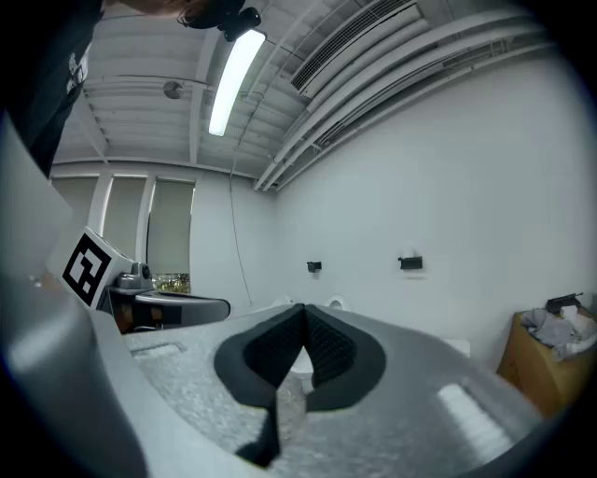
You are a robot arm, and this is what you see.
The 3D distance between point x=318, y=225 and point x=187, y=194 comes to 2.34 meters.
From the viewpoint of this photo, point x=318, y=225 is 1.93 meters away.
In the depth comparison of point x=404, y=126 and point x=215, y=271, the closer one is point x=404, y=126.
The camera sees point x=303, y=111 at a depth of 1.43 meters.
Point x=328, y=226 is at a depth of 1.77 meters.
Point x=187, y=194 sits 2.05 meters from the camera.
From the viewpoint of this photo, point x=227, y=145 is 1.91 meters away.
